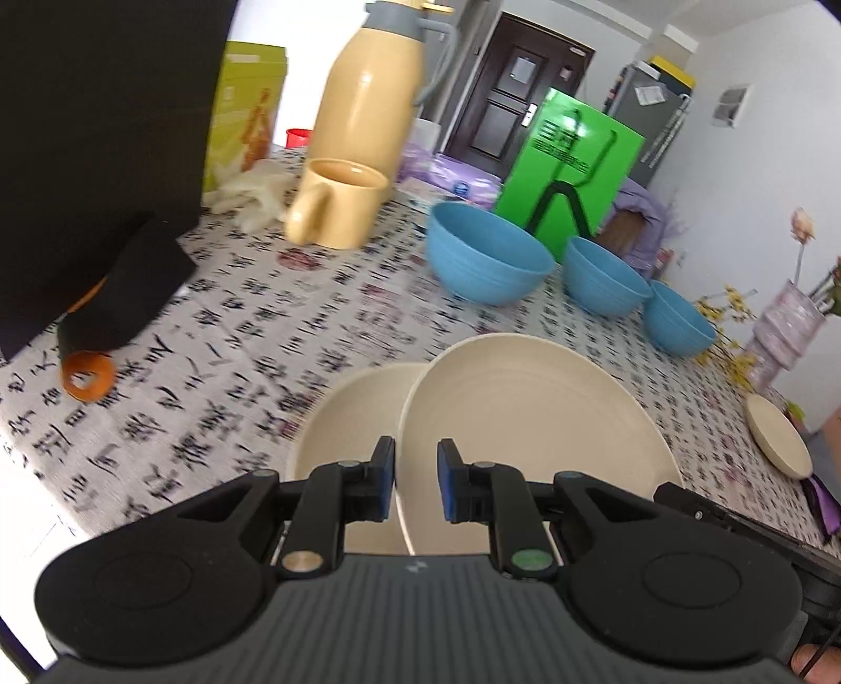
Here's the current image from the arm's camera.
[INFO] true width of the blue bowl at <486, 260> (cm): 12.4
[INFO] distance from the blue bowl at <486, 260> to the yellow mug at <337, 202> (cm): 16.1
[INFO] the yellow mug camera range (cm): 37.4
